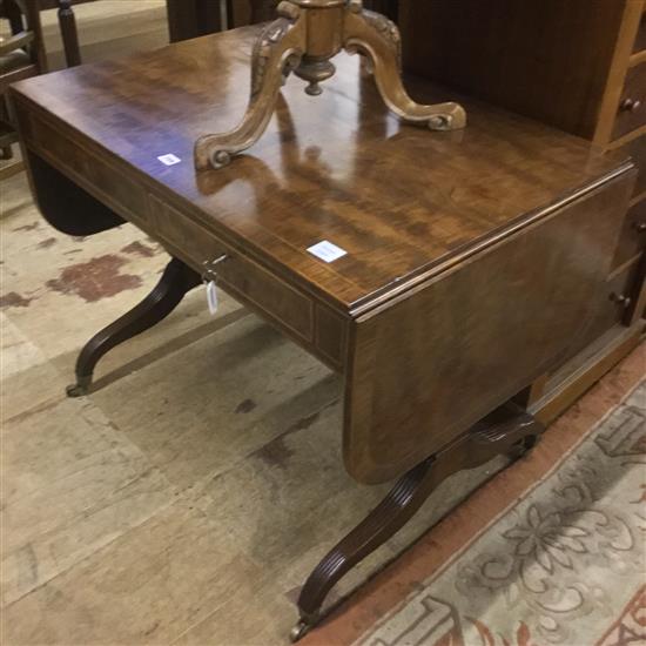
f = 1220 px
The distance separating the carved scroll leg at [263, 91] and the mahogany table top at [322, 163] is roughly 0.15 m.
The paper tag on table at [327, 251] lies at roughly 1.72 m from the camera.
Between the wooden furniture leg at [135, 321] and the mahogany table top at [322, 163], the more distant from the lens is the wooden furniture leg.
In this image, the depth of the carved scroll leg at [263, 91] is roughly 1.90 m.
Judging by eye, the point at [560, 148] is 2.00 m from the camera.
Judging by eye, the table drawer at [257, 287] is 1.78 m from the camera.
Looking through the camera, the point at [162, 444] is about 2.46 m away.
